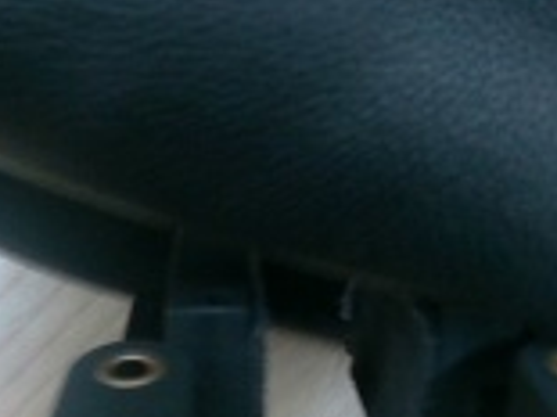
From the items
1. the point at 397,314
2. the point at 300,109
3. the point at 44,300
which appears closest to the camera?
the point at 300,109

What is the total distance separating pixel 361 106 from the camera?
0.068 metres

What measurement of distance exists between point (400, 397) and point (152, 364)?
1.25 inches

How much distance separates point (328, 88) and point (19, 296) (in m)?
0.106

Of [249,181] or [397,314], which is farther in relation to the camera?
[397,314]

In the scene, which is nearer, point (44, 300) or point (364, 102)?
point (364, 102)

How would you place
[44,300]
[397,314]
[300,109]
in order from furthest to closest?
1. [44,300]
2. [397,314]
3. [300,109]

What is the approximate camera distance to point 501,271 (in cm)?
7.6

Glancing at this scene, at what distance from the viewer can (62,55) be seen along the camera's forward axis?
6.6 centimetres

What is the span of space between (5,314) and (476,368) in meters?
0.101

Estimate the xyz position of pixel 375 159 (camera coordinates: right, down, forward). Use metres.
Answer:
(0.009, -0.004, 0.070)

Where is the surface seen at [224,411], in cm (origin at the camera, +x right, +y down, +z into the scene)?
(-0.6, 2.3, 8.6)

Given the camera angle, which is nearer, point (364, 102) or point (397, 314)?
point (364, 102)

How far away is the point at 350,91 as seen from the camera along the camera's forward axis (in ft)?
0.223

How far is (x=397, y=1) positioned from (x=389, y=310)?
41 mm

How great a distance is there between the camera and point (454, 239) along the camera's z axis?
0.243 feet

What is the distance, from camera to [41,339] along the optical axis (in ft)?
0.497

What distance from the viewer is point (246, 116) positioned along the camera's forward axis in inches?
2.69

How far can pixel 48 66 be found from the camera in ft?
0.219

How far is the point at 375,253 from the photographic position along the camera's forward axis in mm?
76

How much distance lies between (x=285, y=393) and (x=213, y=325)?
7.3cm

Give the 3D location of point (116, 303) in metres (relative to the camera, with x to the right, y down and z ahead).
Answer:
(-0.033, 0.019, 0.155)
